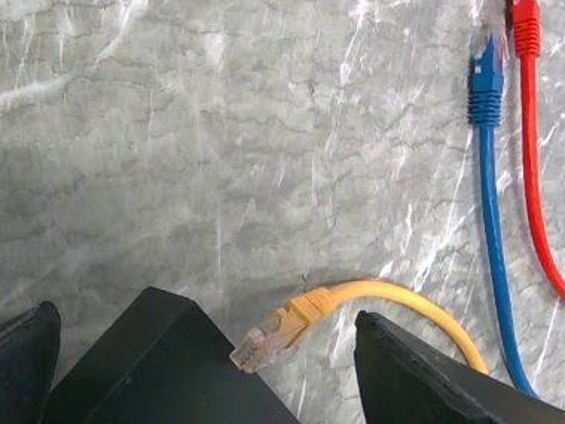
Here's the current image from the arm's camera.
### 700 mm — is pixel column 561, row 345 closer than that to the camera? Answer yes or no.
yes

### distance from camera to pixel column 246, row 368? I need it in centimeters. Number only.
15.3

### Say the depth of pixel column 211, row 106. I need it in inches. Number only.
6.9

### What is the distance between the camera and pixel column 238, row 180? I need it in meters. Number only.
0.183

